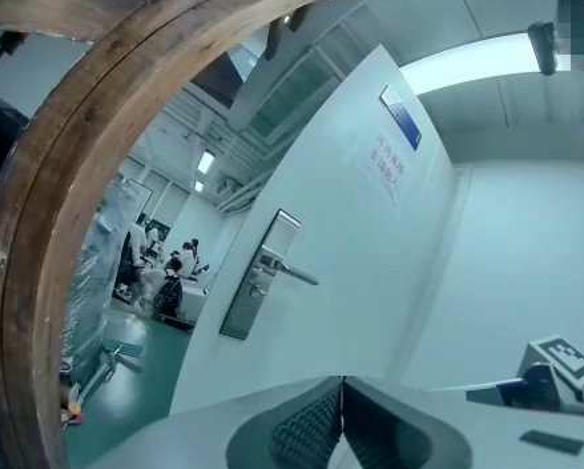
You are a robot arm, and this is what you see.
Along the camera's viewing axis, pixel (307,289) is 567 mm out.
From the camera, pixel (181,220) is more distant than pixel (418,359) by 3607 mm.
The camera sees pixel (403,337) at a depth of 806 mm.
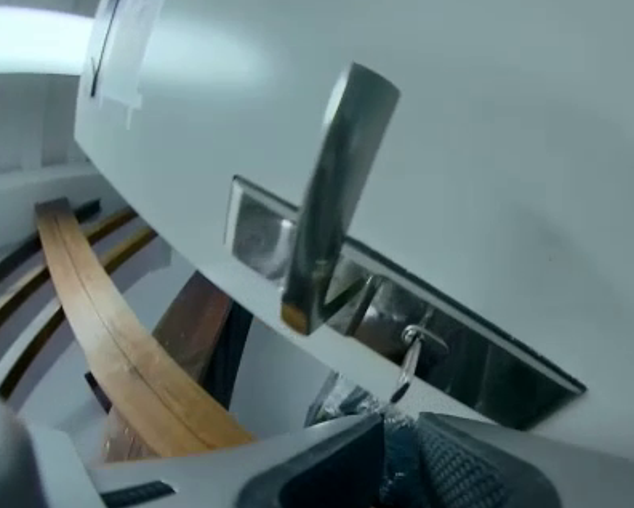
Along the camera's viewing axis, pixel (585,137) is 72 mm out.
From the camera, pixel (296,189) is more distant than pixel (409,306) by 31 mm.
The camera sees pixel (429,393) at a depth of 151 mm.
